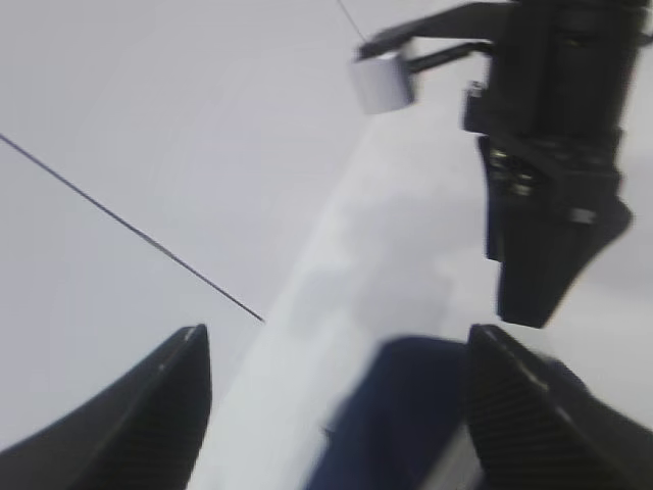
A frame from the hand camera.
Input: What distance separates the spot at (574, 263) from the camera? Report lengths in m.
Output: 0.207 metres
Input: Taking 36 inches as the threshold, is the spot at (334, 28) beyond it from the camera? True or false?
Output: false
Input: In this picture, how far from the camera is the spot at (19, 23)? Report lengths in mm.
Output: 413 millimetres
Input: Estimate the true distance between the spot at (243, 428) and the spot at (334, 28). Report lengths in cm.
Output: 50.6 centimetres
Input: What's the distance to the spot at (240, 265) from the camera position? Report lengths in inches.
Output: 23.4 inches
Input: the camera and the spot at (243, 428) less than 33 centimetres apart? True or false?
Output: false
